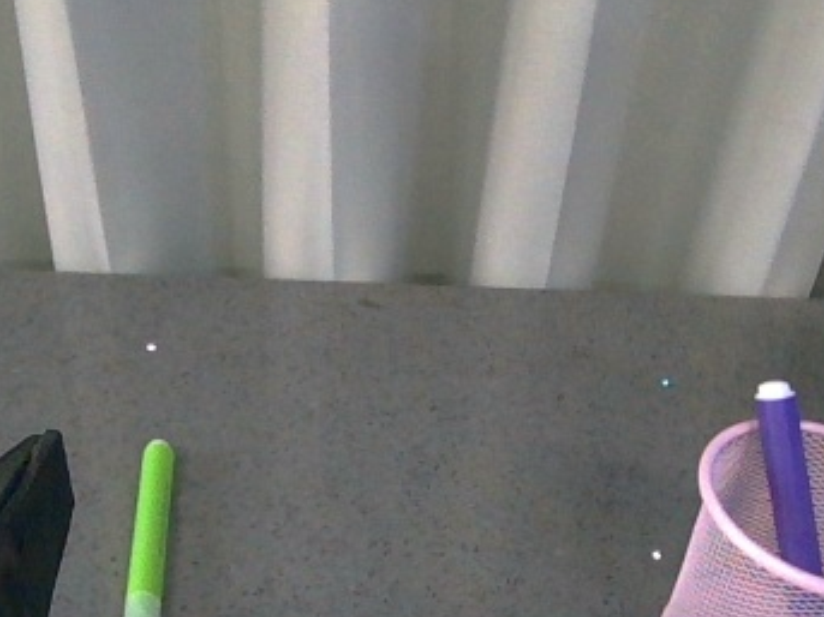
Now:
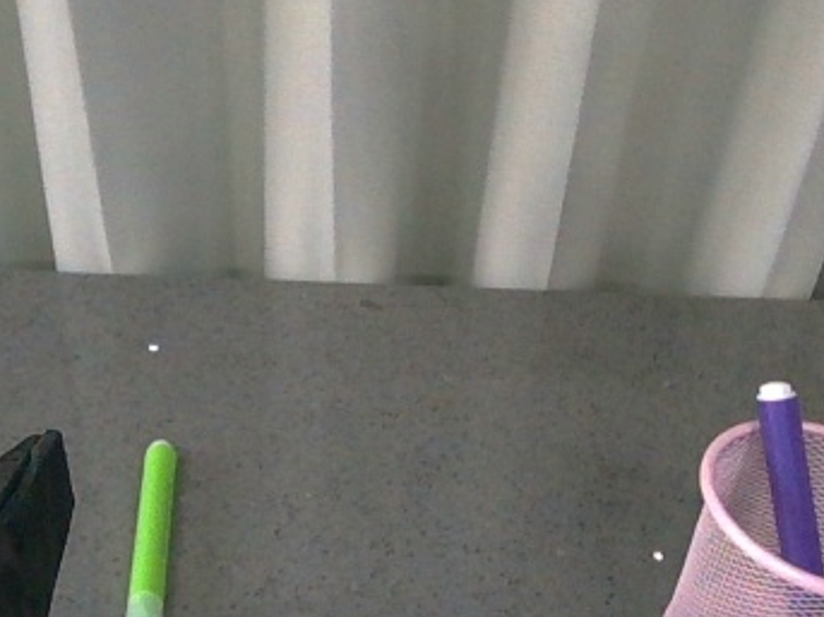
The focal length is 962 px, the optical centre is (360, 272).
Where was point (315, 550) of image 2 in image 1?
[313, 550]
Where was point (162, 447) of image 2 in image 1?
[160, 447]
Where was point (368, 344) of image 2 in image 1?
[367, 343]
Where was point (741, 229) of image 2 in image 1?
[740, 227]
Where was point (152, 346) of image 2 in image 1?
[150, 346]
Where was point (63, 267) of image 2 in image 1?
[61, 266]
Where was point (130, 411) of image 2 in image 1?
[128, 411]
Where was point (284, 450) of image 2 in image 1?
[282, 449]
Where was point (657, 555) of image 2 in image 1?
[655, 554]
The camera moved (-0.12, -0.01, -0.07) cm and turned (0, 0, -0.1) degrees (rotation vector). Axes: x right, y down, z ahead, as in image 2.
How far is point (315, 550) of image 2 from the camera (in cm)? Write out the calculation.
Same point in image 1: (313, 550)
Lens distortion: small
Corrected for the turn = (313, 550) rotated by (0, 0, 0.1) degrees = (313, 550)
Disparity in x = 313 − 315 = -2 px, too small to triangulate
Depth by eye ≈ 45.3 cm
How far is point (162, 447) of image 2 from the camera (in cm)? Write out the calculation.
Same point in image 1: (160, 447)
Lens distortion: small
Corrected for the turn = (160, 447) rotated by (0, 0, 0.1) degrees = (160, 447)
Disparity in x = 160 − 162 = -2 px, too small to triangulate
Depth by eye ≈ 49.0 cm
